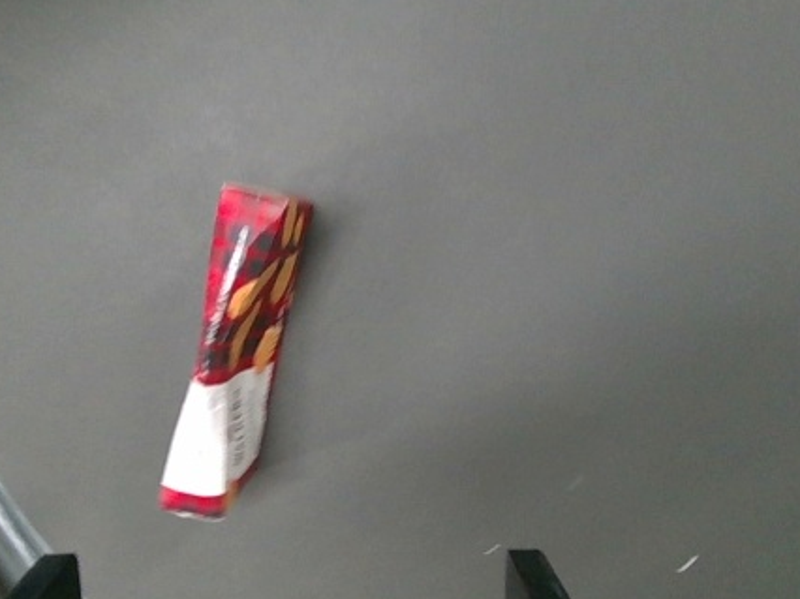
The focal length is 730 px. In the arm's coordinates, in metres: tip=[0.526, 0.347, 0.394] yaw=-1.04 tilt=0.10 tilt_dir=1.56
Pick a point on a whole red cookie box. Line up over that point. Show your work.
Whole red cookie box: at (239, 346)
Where the gripper would land: (367, 335)
Error right in the picture ≈ -0.083 m
Error up in the picture ≈ 0.001 m
Picture right, in the arm's axes = (cos(yaw), sin(yaw)) = (cos(-1.04), sin(-1.04)) = (0.506, -0.862)
Picture up, in the arm's axes = (-sin(yaw), cos(yaw)) = (0.862, 0.506)
Move = error right · picture right + error up · picture up = -0.083 · (0.506, -0.862) + 0.001 · (0.862, 0.506) = (-0.041, 0.072) m
Target = tip + move = (0.526, 0.347) + (-0.041, 0.072) = (0.485, 0.419) m
Length of the move = √((-0.041)² + 0.072²) = 0.083 m
Lined up before moving (within 0.02 m)? 0.083 ≥ 0.02, so no
